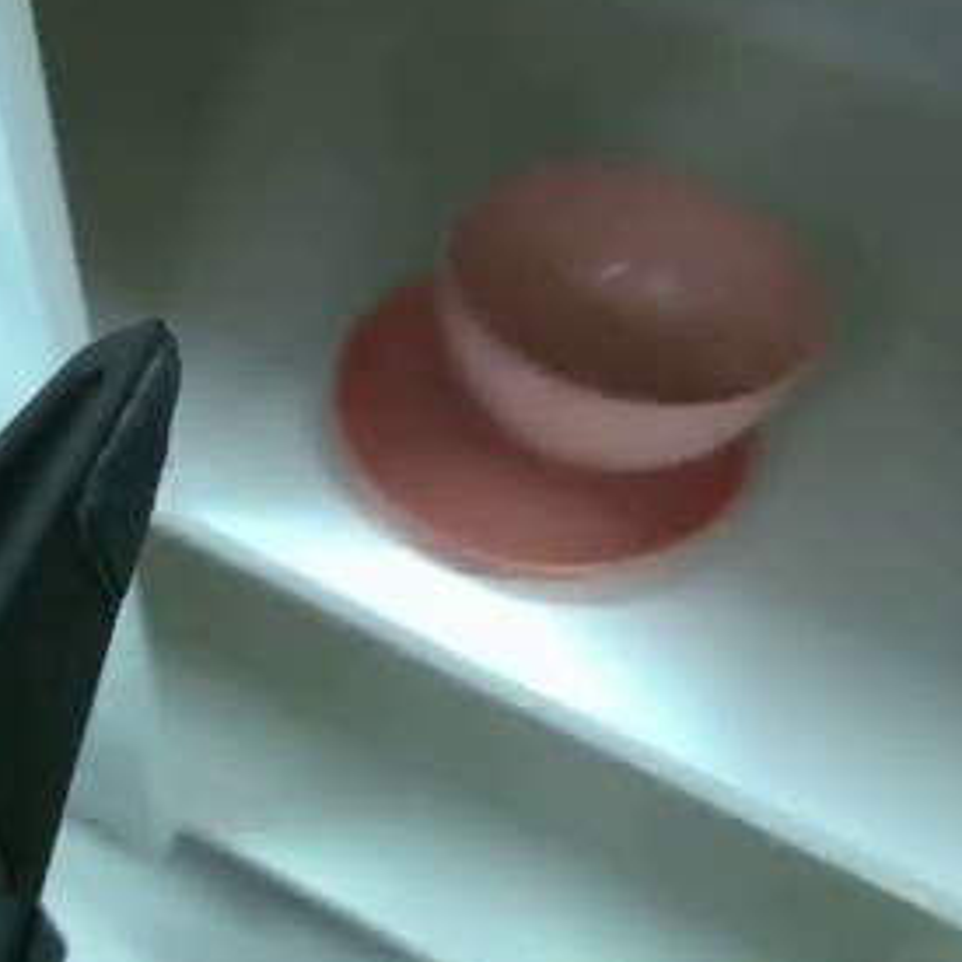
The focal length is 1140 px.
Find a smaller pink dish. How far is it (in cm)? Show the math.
Position in the image: (512, 512)
Endpoints: (341, 372), (679, 541)
Span in the image = √((679 - 341)² + (541 - 372)²) = 378 px
Actual span ≈ 13.9 cm
Distance = focal length × actual span / span in the image = 1140 × 13.9 / 378 = 41.9 cm
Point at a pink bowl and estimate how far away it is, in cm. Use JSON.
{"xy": [627, 299], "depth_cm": 45.4}
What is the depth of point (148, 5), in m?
0.59
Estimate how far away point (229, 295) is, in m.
0.47
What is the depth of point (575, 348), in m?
0.44
